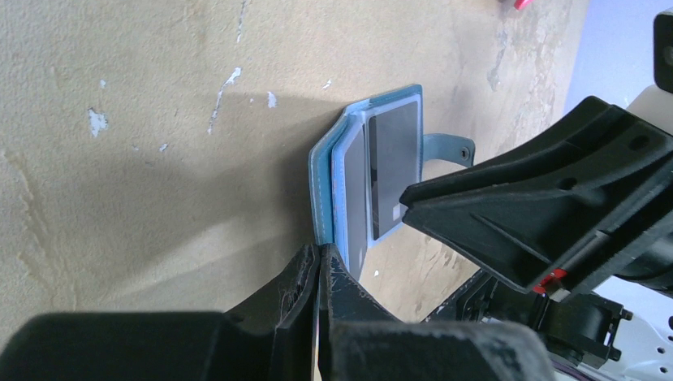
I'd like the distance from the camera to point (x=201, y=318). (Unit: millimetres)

Roughly 33 mm.

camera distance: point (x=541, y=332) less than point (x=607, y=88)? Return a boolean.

True

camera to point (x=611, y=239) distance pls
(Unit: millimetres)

Roughly 171 mm.

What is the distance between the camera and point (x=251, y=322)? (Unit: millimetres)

Roughly 69 mm.

